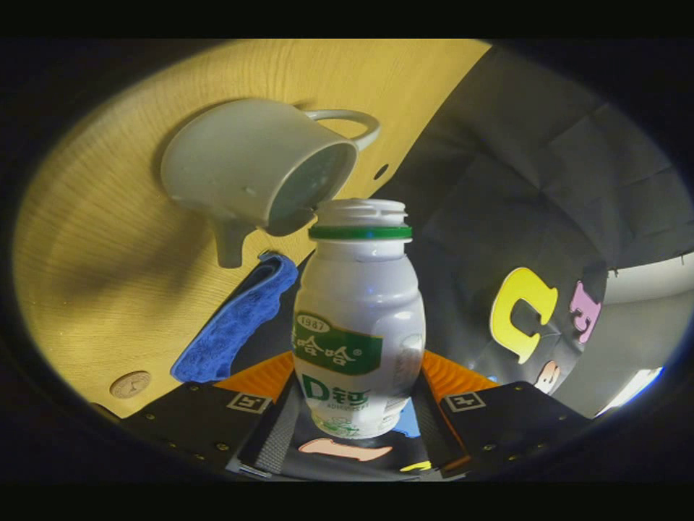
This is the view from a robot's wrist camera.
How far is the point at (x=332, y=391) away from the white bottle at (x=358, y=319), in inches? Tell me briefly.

The point at (x=332, y=391) and the white bottle at (x=358, y=319) sit about 1.9 inches from each other.

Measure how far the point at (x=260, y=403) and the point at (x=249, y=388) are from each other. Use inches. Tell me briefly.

The straight-line distance between the point at (x=260, y=403) and the point at (x=249, y=388) is 0.8 inches.

